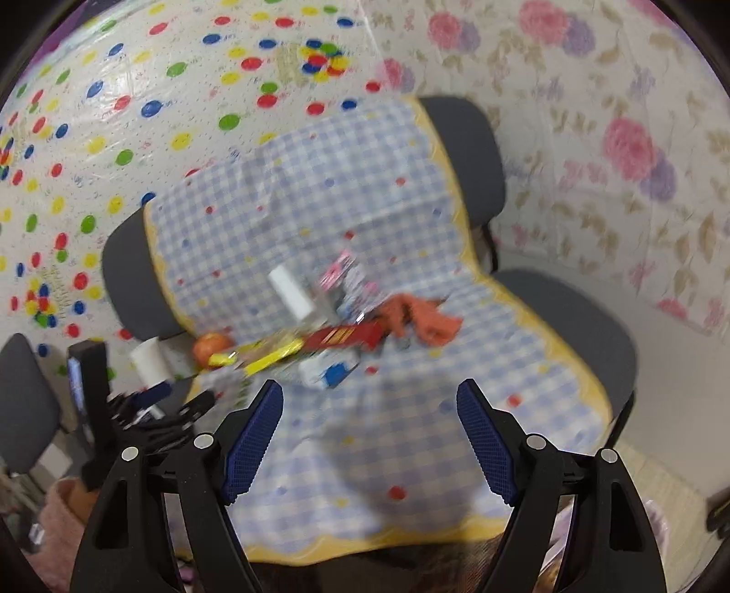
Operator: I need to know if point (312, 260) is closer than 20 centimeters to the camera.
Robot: No
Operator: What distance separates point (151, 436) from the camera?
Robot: 15.7 centimeters
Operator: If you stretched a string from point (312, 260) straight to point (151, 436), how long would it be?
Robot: 38.3 centimeters
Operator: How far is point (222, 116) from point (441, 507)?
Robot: 80.9 centimeters
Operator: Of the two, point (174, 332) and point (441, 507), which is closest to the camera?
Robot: Point (441, 507)
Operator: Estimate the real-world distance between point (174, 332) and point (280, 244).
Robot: 30.0 centimeters
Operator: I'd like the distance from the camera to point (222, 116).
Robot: 47.8 centimeters
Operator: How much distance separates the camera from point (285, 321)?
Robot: 51.0 centimeters
